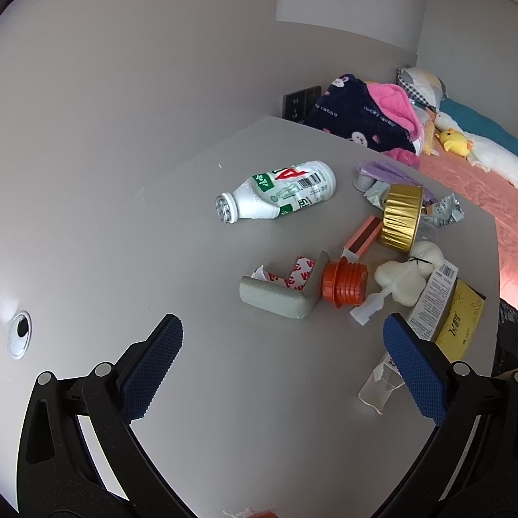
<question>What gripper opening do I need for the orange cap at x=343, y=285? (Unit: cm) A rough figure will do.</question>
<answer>4 cm</answer>
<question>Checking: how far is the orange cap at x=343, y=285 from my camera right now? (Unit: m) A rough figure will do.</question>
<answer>It's roughly 0.18 m from the lens.</answer>
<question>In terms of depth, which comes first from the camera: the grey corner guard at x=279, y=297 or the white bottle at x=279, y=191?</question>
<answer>It's the grey corner guard.</answer>
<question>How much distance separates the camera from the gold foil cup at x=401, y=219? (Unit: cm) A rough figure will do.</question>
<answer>The camera is 21 cm from the gold foil cup at x=401, y=219.</answer>
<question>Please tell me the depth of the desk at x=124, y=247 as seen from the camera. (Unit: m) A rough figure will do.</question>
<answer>About 0.24 m from the camera.</answer>
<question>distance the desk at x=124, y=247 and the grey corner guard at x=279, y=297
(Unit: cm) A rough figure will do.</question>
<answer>It's about 19 cm.</answer>
